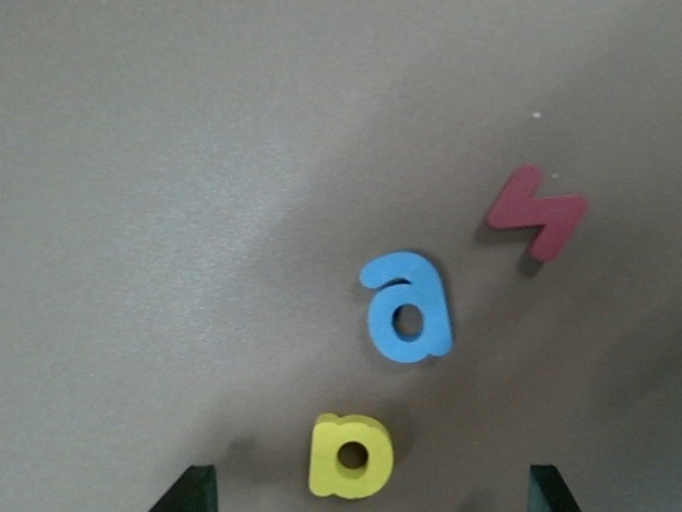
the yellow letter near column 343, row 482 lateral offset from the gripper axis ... Left 1.0 cm.
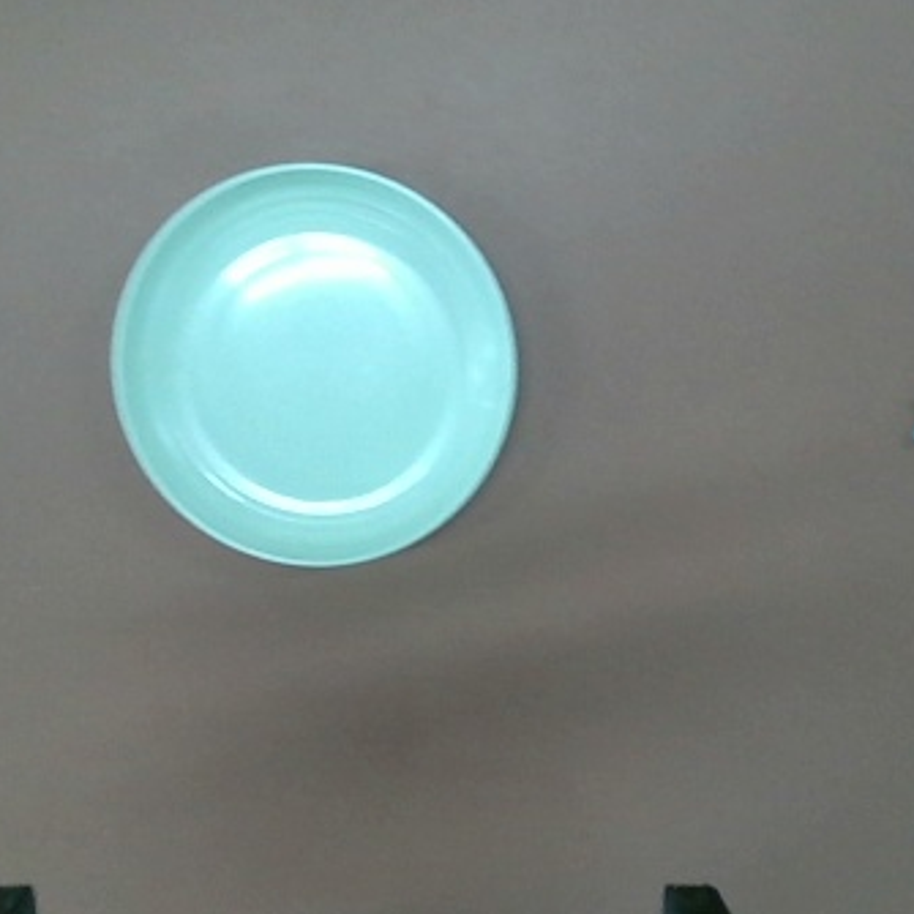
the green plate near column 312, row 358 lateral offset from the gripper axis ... Left 4.5 cm.
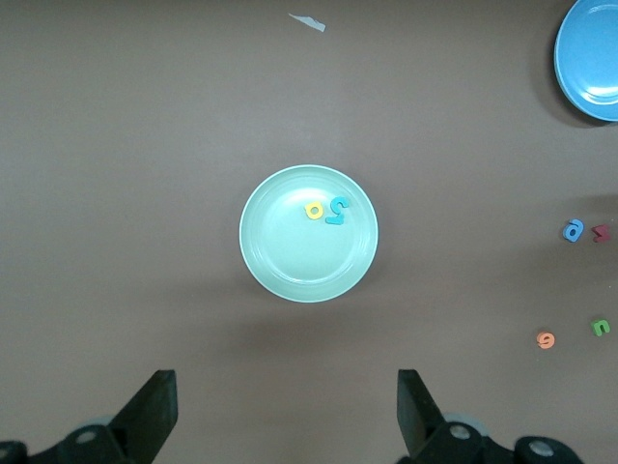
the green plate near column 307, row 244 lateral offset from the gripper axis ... Right 0.3 cm.
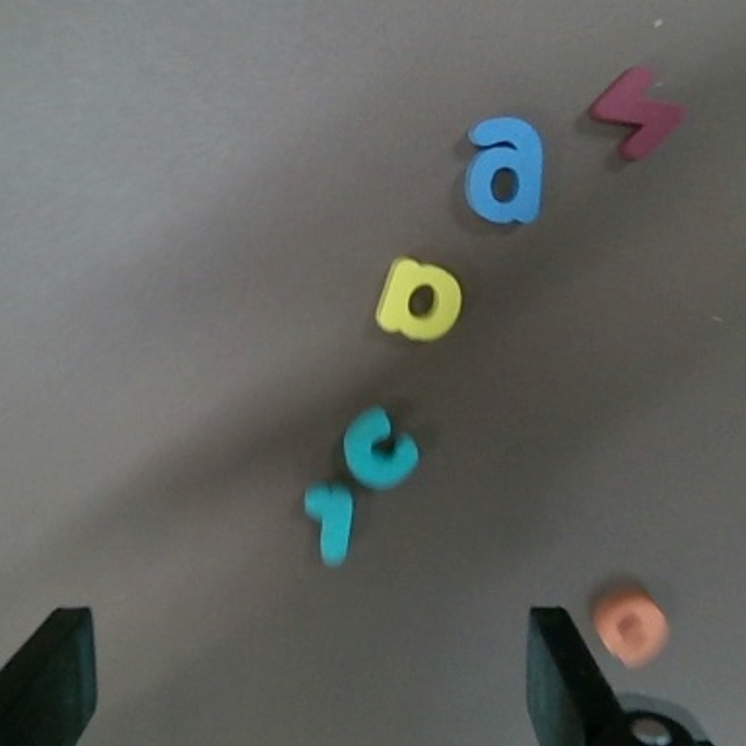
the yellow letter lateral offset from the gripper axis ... Right 2.6 cm.
